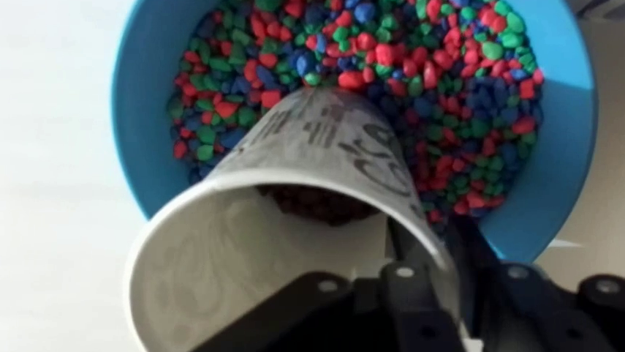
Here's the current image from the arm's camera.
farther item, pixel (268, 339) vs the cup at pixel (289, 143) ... the cup at pixel (289, 143)
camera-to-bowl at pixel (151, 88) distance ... 21 centimetres
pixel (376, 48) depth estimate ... 21 centimetres
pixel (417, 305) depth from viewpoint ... 11 centimetres
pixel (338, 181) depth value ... 13 centimetres
